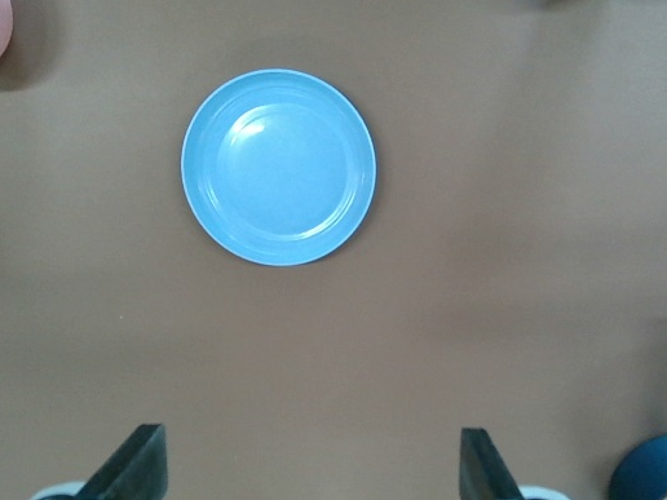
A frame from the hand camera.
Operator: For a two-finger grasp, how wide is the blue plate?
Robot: About 7.9 inches
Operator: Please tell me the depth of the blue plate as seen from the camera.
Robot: About 20.6 inches
